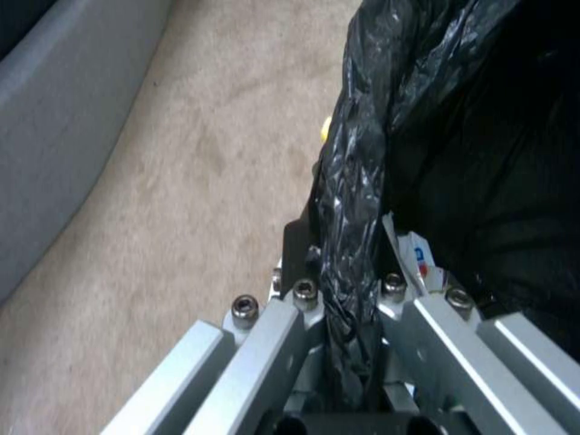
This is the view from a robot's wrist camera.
Tell me the distance from the camera to pixel <159, 162>.
Answer:
around 55.2 centimeters
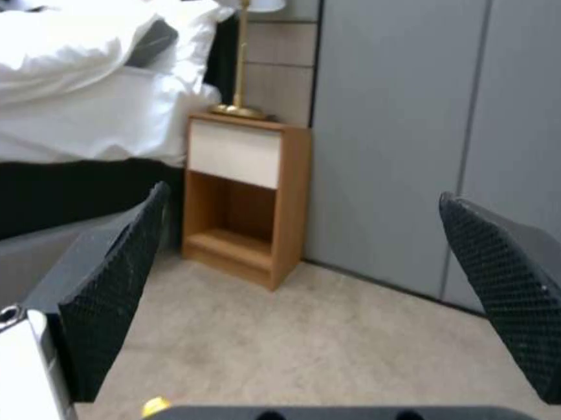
Tell me the distance from the camera to pixel <149, 324>.
Answer:
around 84.6 centimeters
